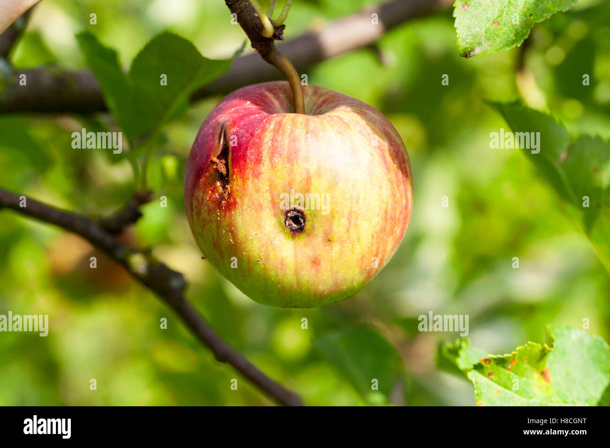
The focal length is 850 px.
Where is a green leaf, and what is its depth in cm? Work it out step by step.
Pixel: (146, 79)
Edge pixels: (100, 85), (228, 67)
Size in pixels = √((228 - 100)² + (85 - 67)²) = 129 px
Actual size ≈ 4.9 cm
Depth = focal length × actual size / size in pixels = 850 × 4.9 / 129 = 32.3 cm
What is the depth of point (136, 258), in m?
0.34
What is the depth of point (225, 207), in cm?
24.8
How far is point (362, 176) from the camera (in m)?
0.24
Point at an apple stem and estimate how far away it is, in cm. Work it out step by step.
Pixel: (290, 77)
Edge pixels: (273, 46), (304, 113)
Size in pixels = √((304 - 273)² + (113 - 46)²) = 74 px
Actual size ≈ 2.3 cm
Depth = focal length × actual size / size in pixels = 850 × 2.3 / 74 = 26.4 cm
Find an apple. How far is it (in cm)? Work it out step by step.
Pixel: (298, 193)
Edge pixels: (193, 147), (400, 239)
Size in pixels = √((400 - 193)² + (239 - 147)²) = 227 px
Actual size ≈ 6.6 cm
Depth = focal length × actual size / size in pixels = 850 × 6.6 / 227 = 24.7 cm
